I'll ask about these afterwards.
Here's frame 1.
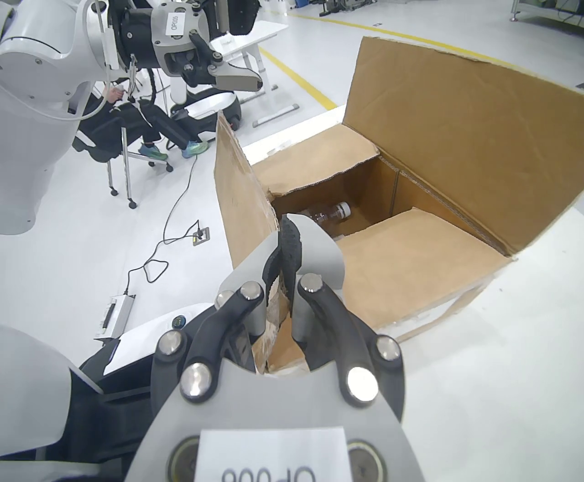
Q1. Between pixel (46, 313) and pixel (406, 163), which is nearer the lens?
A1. pixel (406, 163)

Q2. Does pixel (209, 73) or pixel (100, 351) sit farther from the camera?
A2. pixel (100, 351)

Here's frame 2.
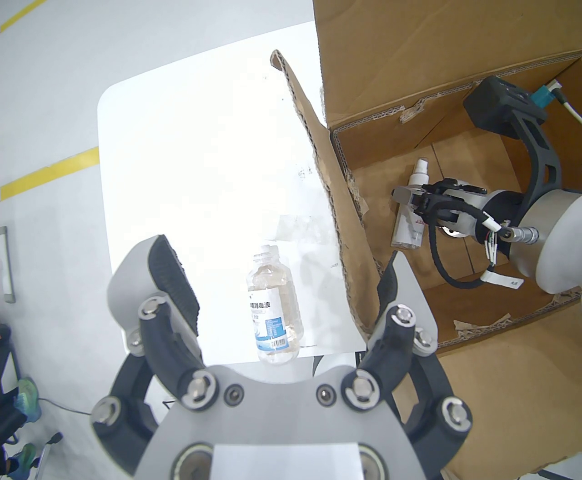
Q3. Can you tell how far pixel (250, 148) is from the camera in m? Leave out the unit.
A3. 0.39

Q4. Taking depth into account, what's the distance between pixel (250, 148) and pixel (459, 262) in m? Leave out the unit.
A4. 0.40

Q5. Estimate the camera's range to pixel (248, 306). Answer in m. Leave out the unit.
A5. 0.39

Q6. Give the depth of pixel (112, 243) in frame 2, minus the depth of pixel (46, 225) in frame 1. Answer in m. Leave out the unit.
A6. -1.78

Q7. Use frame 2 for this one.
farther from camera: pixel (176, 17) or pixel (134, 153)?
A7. pixel (176, 17)

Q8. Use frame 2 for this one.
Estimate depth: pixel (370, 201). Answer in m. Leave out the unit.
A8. 0.36

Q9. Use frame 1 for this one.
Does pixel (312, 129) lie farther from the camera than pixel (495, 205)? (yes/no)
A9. Yes

